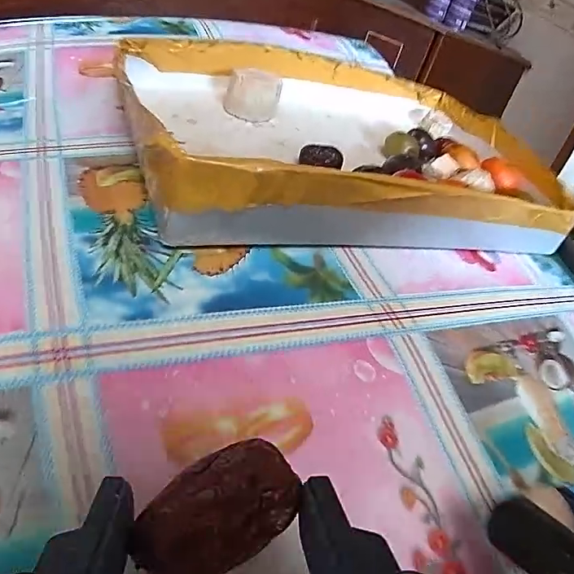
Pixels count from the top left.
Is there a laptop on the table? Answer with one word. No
What is the distance between the dark brown wrinkled fruit seen at (214, 512) and the gold-rimmed white tray seen at (348, 192), measured point to point? (Unit: mm) No need to be exact. Write numbers in words. One hundred fifty-six millimetres.
How far does the camera sit from the dark brown wrinkled fruit seen at (214, 512)? (Unit: mm) No need to be exact. Write numbers in words. One hundred nine millimetres.
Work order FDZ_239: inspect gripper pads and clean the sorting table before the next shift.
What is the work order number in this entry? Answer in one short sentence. The work order number is FDZ_239.
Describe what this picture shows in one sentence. A black gripper holds a wrinkled brown fruit over a table with a colorful patterned cloth, where a shallow white box edged in golden tape holds an assortment of small items.
Looking at the dark brown wrinkled fruit seen at (214, 512), how wide is it? (Unit: mm) No need to be exact. Write numbers in words. Twenty-seven millimetres.
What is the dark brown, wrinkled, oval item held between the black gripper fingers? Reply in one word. Date
